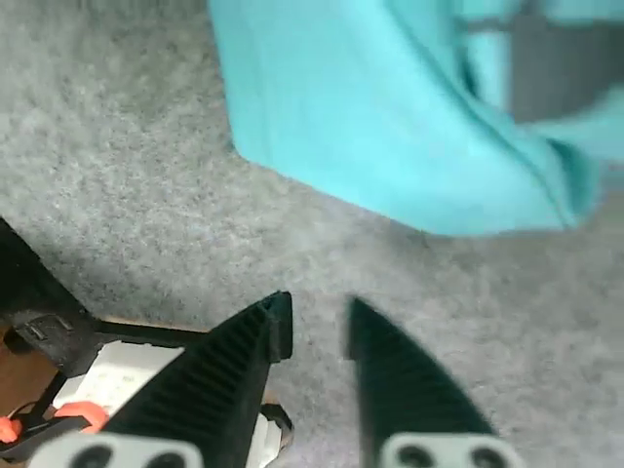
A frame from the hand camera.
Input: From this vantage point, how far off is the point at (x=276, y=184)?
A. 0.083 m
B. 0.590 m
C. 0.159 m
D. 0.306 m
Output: C
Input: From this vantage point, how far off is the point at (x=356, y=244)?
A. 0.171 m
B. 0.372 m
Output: A
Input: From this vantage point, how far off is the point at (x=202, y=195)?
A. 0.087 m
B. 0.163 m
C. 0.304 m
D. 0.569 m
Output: B
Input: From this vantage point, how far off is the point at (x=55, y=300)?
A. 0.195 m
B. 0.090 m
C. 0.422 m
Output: A
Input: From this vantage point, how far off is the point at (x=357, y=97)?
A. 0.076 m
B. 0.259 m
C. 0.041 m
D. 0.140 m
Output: D
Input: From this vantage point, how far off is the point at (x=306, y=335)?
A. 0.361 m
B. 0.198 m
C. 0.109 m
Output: B
